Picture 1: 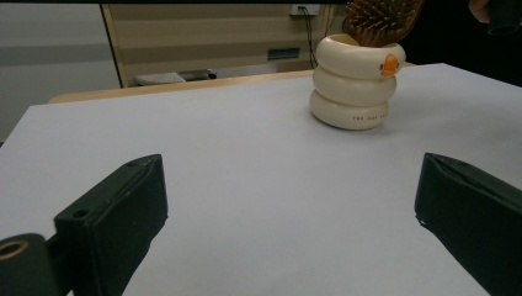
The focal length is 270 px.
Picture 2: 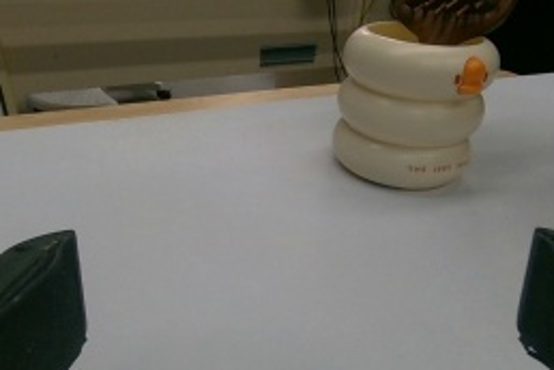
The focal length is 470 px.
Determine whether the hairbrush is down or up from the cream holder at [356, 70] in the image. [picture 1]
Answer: Up.
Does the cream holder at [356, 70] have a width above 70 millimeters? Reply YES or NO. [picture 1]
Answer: YES.
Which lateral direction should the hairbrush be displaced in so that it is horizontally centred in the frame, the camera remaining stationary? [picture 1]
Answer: Left.
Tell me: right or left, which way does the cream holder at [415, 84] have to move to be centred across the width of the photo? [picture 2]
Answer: Left.
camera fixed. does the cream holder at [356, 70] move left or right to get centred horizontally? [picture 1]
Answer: Left.
